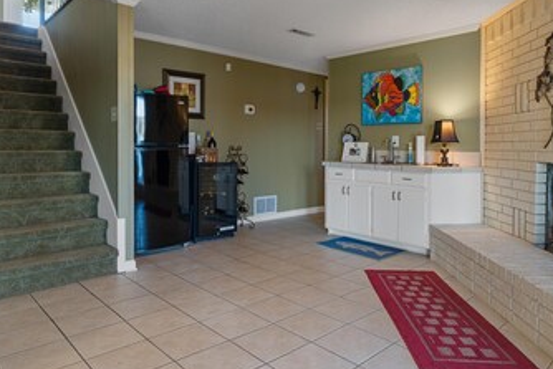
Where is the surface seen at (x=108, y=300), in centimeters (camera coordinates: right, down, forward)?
(-116, 78, 294)

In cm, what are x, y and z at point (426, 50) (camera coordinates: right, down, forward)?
(171, -153, 415)

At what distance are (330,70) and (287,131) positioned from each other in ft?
3.82

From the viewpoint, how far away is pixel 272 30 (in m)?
4.19

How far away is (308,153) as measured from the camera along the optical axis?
6215mm

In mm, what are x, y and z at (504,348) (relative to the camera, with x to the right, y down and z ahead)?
(1252, 874, 2145)

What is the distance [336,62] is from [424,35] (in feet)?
4.52

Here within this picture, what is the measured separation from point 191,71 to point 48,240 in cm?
254

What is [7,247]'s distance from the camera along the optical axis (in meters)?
3.21

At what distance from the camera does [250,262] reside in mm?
3788

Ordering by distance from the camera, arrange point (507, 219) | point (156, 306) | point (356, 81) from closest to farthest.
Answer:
1. point (156, 306)
2. point (507, 219)
3. point (356, 81)

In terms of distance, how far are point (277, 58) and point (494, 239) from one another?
3789 mm

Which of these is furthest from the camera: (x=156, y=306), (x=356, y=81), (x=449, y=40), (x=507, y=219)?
(x=356, y=81)

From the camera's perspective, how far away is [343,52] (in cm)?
499

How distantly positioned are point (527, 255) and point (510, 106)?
1.34 metres

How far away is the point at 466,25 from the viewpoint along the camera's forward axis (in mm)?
3720

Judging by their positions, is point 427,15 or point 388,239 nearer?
point 427,15

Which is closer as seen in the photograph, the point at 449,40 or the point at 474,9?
the point at 474,9

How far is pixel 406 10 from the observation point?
11.0ft

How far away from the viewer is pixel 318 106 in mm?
6329

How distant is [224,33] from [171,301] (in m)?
2.98

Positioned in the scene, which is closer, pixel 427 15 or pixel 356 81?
pixel 427 15

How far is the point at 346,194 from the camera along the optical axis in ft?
14.9
